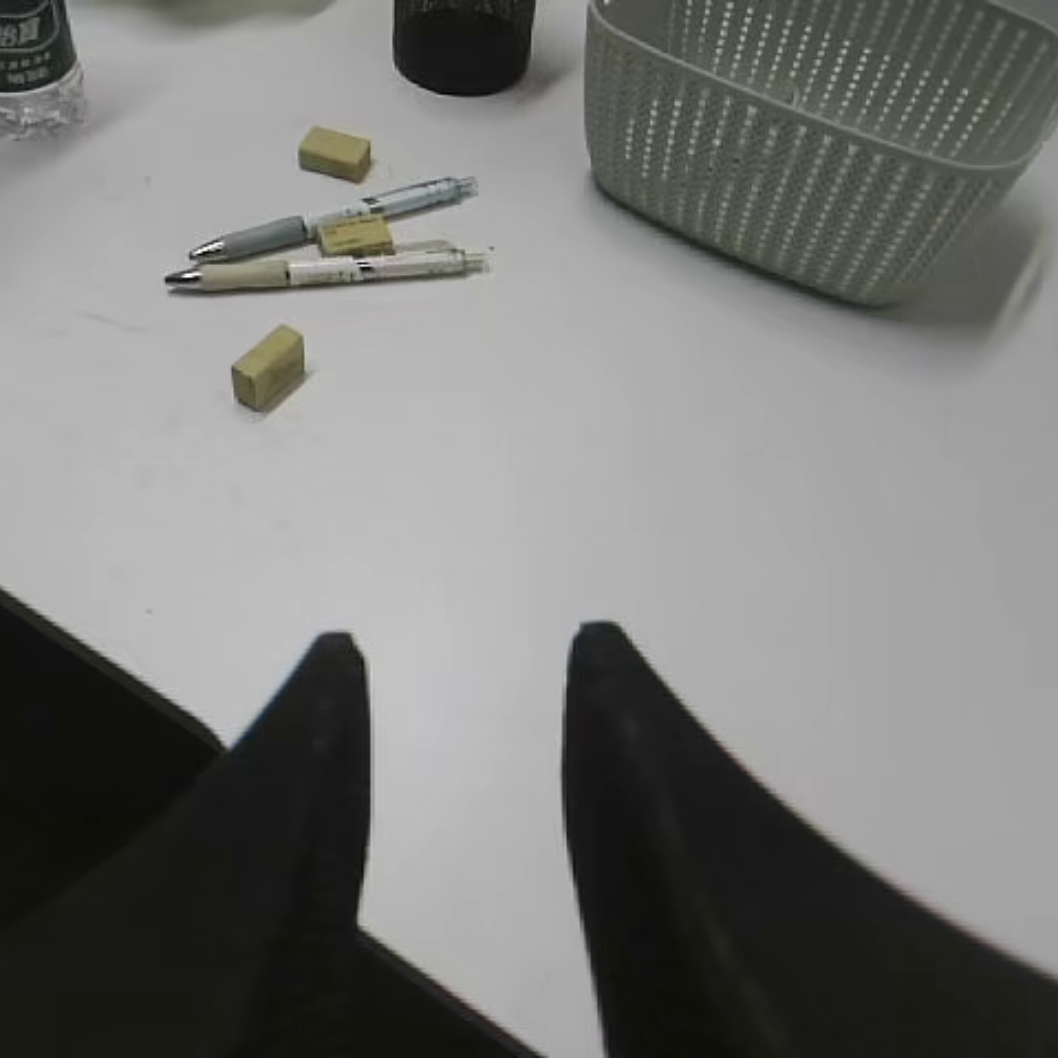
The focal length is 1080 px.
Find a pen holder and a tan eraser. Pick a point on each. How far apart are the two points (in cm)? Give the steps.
Pen holder: at (457, 45), depth ≈ 57.4 cm
Tan eraser: at (270, 369), depth ≈ 43.4 cm
Gap across the image ≈ 20.0 cm
Depth gap = 57.4 - 43.4 = 14.0 cm
Distance = √(gap across the image² + depth gap²) = √(20.0² + 14.0²) = 24.4 cm
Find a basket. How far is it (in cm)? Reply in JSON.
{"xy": [823, 142], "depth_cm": 44.7}
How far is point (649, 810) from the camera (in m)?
0.08
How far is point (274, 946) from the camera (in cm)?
6.5
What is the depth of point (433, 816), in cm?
34.6
